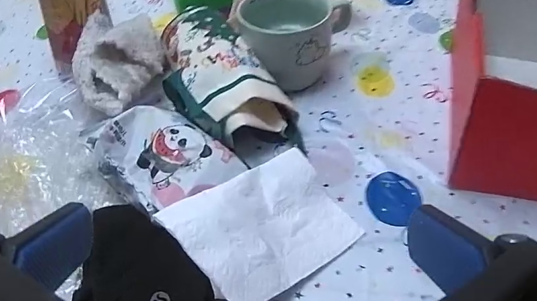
If you stood opposite the camera facing the lens, which side is the panda pouch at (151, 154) on, right or left? Right.
Should the camera swing left or right to carry the panda pouch away from the centre of the view? Right.
